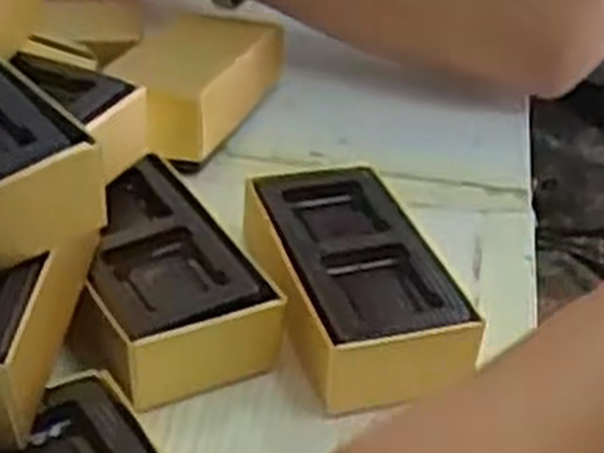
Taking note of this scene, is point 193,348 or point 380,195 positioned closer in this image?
point 193,348

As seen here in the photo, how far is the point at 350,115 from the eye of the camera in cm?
57.1

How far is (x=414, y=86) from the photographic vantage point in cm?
59.6

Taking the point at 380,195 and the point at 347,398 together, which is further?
the point at 380,195

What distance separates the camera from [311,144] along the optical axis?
21.21 inches

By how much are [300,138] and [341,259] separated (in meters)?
0.137

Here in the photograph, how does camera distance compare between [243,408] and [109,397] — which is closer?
[109,397]

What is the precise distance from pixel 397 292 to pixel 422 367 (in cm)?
3.5

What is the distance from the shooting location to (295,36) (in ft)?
1.983

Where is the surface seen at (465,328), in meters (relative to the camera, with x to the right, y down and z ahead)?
(0.055, 0.035, 0.374)

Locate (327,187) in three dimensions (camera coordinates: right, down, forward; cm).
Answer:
(1.0, -1.6, 45.3)

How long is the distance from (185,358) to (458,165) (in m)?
0.208

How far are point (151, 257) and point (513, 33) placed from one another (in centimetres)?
24.6

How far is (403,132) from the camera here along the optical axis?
1.837 feet

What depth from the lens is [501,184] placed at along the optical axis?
1.707 feet

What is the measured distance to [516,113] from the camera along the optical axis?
0.582m

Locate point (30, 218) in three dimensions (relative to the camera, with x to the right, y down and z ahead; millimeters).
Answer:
(-78, -2, 328)

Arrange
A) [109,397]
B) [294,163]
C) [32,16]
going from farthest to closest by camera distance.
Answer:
[294,163], [32,16], [109,397]

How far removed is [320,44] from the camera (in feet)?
1.995

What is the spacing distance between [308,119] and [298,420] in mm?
212

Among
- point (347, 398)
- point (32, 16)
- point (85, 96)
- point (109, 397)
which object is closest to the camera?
point (109, 397)

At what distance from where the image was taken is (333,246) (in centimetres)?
41.9

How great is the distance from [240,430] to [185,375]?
0.027 m
